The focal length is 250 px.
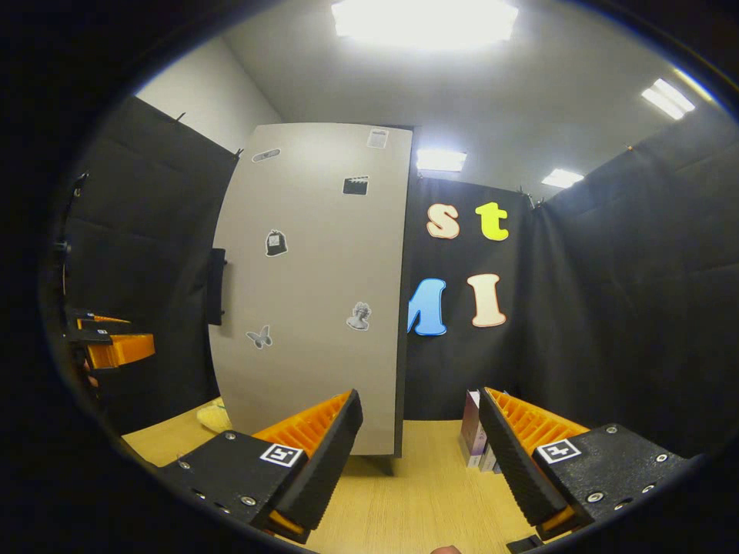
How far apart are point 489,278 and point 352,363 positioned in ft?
3.049

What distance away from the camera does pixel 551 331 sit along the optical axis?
0.821m

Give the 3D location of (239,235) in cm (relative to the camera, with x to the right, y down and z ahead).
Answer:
(-24.9, -8.8, 41.1)

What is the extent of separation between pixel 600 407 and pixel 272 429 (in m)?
1.007

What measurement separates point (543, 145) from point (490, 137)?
0.580 meters

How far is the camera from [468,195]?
48.27 inches

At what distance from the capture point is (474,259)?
110.4 centimetres

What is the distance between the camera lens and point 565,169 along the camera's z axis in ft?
6.118

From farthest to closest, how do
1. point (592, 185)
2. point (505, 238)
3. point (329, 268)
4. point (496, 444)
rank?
point (505, 238) → point (592, 185) → point (329, 268) → point (496, 444)

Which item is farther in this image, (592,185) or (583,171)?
(583,171)

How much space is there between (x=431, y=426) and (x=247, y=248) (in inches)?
33.86

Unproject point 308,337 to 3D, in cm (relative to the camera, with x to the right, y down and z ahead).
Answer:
(-10.5, 11.2, 38.8)

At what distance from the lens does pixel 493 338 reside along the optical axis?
975mm

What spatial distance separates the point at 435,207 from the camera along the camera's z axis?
47.11 inches

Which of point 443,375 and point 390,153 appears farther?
point 443,375

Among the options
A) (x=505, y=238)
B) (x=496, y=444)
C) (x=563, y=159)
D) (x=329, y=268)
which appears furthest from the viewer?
(x=563, y=159)

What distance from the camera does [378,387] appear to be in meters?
0.365

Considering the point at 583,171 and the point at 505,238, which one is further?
the point at 583,171

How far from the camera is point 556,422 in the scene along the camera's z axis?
0.069 meters

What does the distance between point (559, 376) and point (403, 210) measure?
0.960 meters

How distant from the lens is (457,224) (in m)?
1.166

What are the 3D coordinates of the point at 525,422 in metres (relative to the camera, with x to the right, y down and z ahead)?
(0.074, 0.085, 0.083)

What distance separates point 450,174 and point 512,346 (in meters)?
2.466
